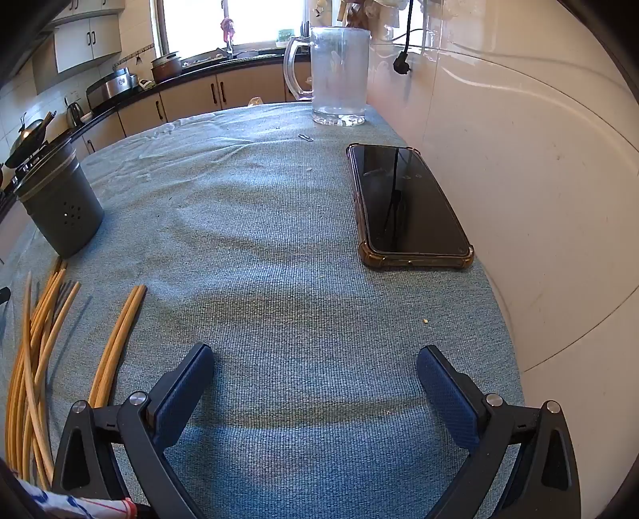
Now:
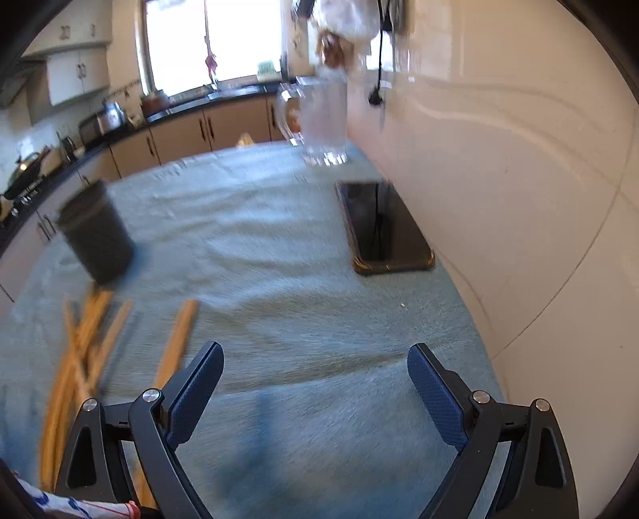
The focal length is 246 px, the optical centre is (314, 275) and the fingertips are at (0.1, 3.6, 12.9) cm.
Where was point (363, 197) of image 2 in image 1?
[379, 170]
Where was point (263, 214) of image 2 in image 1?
[251, 175]
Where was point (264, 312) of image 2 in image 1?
[224, 313]
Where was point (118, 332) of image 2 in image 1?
[64, 320]
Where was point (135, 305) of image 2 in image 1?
[85, 287]
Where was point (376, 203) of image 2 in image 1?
[394, 178]
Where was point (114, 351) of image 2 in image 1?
[61, 344]
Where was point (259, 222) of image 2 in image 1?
[242, 186]
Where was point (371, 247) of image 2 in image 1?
[384, 230]
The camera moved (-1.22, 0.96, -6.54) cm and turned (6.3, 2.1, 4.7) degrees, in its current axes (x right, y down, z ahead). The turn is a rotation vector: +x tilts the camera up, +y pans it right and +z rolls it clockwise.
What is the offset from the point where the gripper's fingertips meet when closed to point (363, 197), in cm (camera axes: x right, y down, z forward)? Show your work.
Same point in image 1: (379, 170)
Lens distortion: small
Corrected for the turn = (379, 170) rotated by (-6.3, -2.1, -4.7) degrees = (360, 197)
Parallax in x = 360 - 363 = -3 px, too small to triangulate
Depth ~ 28.0 cm
Right of the camera ~ 5.8 cm
Down from the camera ~ -9.4 cm
Offset = (right, down, depth) - fingertips = (5.8, -9.4, 28.0) - (0.1, 3.6, 12.9) = (5.7, -13.0, 15.1) cm
Between the fingers? no
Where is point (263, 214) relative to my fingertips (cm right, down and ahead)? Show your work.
Same point in image 1: (251, 175)
Lens distortion: too large to triangulate
Depth ~ 27.7 cm
Right of the camera ~ -6.0 cm
Down from the camera ~ -7.2 cm
Offset = (right, down, depth) - fingertips = (-6.0, -7.2, 27.7) - (0.1, 3.6, 12.9) = (-6.1, -10.8, 14.8) cm
Between the fingers? no
